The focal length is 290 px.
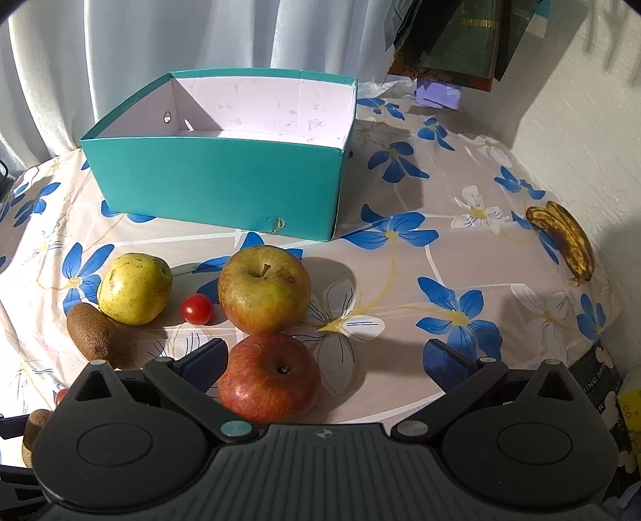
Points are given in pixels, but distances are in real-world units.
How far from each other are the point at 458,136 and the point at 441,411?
571 mm

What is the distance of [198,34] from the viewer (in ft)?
1.190

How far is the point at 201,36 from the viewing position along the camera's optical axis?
368mm

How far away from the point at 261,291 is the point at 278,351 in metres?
0.042

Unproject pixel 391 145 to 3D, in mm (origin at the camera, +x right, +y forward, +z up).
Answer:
(103, 423, 190)

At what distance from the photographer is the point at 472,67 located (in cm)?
29.8

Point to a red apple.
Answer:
[271, 378]

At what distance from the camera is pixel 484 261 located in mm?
310

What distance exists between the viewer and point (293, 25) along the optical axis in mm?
405

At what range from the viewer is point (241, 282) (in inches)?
7.90

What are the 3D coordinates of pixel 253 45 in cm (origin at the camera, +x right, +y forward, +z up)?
(-12.8, 42.0, 40.7)

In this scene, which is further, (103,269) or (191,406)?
(103,269)

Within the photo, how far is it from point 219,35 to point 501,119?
0.568 metres

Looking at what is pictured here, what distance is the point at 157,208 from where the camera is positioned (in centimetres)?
28.7

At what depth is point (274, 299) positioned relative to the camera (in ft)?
0.651

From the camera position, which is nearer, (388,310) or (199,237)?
(388,310)

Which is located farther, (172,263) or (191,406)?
(172,263)

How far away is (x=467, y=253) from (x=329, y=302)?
17.3 cm
